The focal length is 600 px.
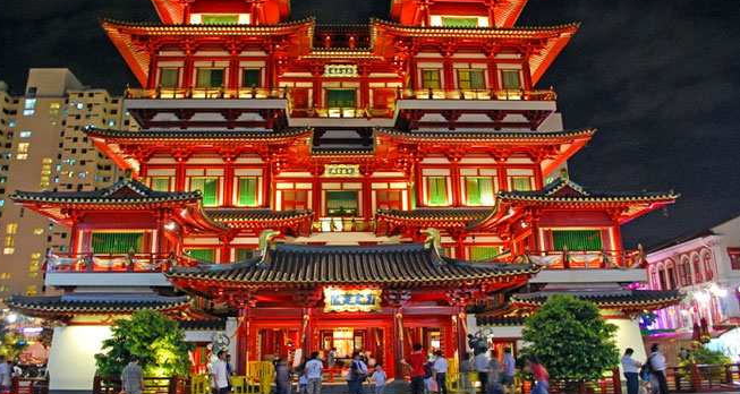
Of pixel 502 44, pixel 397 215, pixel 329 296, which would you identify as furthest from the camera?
pixel 502 44

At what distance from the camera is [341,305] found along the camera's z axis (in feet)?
73.4

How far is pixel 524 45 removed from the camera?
123ft

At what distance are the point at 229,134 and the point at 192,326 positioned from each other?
11167mm

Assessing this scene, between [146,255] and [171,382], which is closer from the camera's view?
[171,382]

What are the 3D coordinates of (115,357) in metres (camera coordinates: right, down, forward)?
(-8.41, 5.29, 19.75)

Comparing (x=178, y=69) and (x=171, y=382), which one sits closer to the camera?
(x=171, y=382)

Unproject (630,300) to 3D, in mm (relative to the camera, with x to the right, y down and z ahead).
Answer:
(11877, 4724, 27796)

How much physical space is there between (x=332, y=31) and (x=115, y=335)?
2732 cm

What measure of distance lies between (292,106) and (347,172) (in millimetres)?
6407

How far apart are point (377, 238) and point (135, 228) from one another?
13.3 meters

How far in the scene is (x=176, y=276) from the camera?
21040mm

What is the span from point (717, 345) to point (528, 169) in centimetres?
1473

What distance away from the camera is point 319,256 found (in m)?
24.5

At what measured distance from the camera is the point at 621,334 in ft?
93.8

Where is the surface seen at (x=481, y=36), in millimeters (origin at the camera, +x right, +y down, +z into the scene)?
(6758, -9774, 36784)

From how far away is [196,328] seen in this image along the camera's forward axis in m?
27.1

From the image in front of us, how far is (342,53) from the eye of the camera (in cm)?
3932

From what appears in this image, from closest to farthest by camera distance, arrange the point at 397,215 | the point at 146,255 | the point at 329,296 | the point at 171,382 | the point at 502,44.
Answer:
1. the point at 171,382
2. the point at 329,296
3. the point at 146,255
4. the point at 397,215
5. the point at 502,44

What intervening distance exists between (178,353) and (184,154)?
16418 millimetres

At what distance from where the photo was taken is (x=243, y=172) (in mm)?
34835

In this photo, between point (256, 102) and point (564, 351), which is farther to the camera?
point (256, 102)

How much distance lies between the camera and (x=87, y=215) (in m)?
28.3
